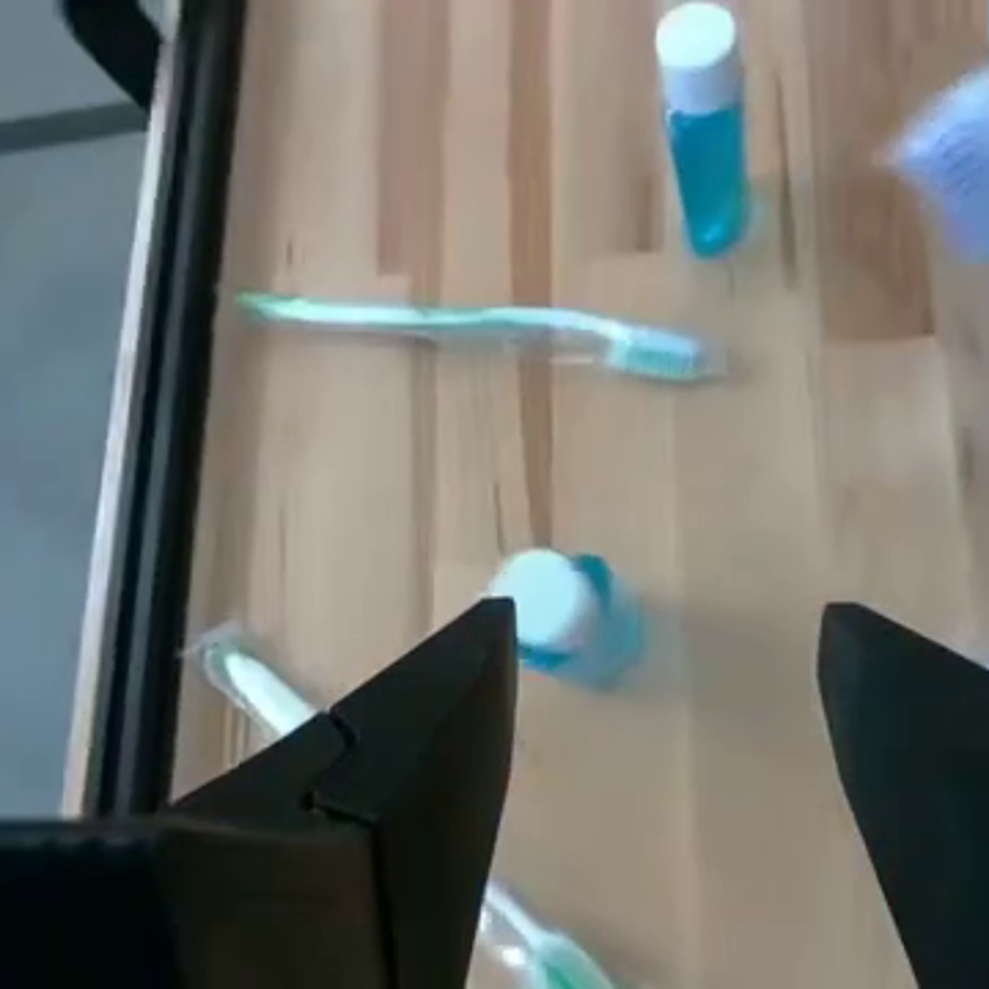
If the bottle at (710, 124) were turned to face the round white cap at (545, 586), would it be facing to the right or left in the photo? left
With y measured upward from the image's bottom edge, which of the bottle at (710, 124) or the round white cap at (545, 586) comes first when sorting by y descending? the bottle
Would a gripper moving from the bottle at (710, 124) to the round white cap at (545, 586) need to go leftward in the frame? yes
